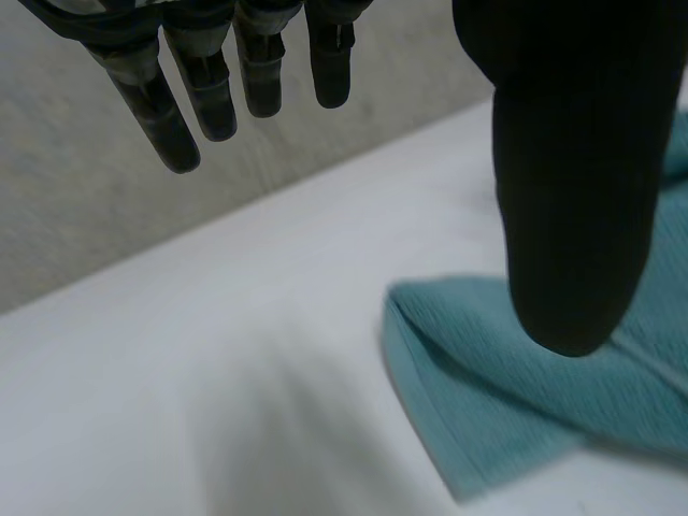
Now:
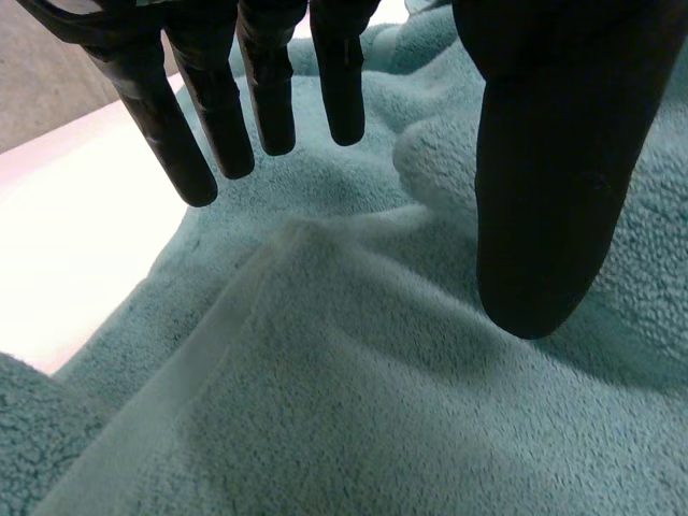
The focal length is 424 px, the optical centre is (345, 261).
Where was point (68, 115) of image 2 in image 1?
[241, 201]
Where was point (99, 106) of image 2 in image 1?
[265, 195]
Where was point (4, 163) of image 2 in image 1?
[194, 241]
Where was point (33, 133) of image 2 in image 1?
[214, 215]
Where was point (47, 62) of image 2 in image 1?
[235, 161]
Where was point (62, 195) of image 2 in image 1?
[244, 279]
